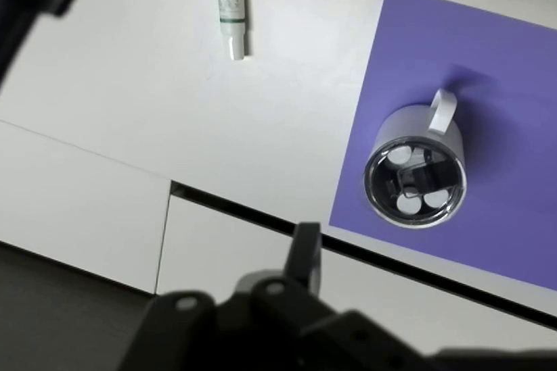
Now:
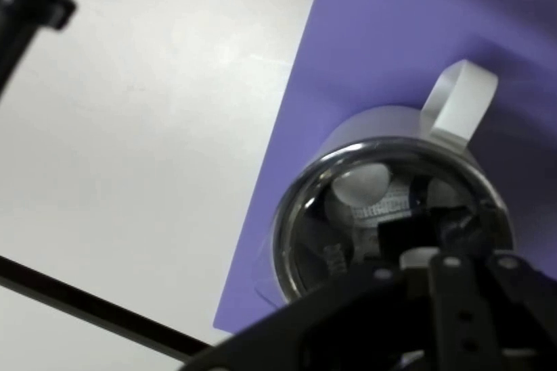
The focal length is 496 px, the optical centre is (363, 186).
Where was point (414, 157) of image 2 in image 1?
[422, 143]
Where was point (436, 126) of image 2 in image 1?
[430, 126]
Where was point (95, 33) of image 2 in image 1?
[257, 77]
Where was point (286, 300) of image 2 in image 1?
[374, 208]
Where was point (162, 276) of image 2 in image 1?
[299, 201]
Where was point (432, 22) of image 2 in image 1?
[434, 60]
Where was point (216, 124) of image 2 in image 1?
[323, 119]
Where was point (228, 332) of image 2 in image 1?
[336, 229]
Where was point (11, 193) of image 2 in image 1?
[217, 162]
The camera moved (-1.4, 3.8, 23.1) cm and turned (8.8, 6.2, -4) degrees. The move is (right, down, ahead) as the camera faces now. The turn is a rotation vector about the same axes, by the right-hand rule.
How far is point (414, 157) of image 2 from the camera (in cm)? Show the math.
Match in image 1: (422, 143)
Lens distortion: small
With the camera's turn undone = (422, 143) rotated by (-8.8, -6.2, 4) degrees = (368, 222)
Parallax in y = 222 − 157 = 65 px
Pixels from centre = 222 − 186 = 36 px
Depth = (focal length × move down − pixels from centre × move ahead) ÷ parallax = (496 × 3.8 − 36 × 23.1) ÷ 65 = (1884.8 − 831.6) ÷ 65 = 1053.2 ÷ 65 = 16.2 cm
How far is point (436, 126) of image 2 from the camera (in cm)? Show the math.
Match in image 1: (430, 126)
Lens distortion: small
With the camera's turn undone = (430, 126) rotated by (-8.8, -6.2, 4) degrees = (377, 206)
Parallax in y = 206 − 126 = 80 px
Pixels from centre = 206 − 186 = 20 px
Depth = (focal length × move down − pixels from centre × move ahead) ÷ parallax = (496 × 3.8 − 20 × 23.1) ÷ 80 = (1884.8 − 462) ÷ 80 = 1422.8 ÷ 80 = 17.8 cm
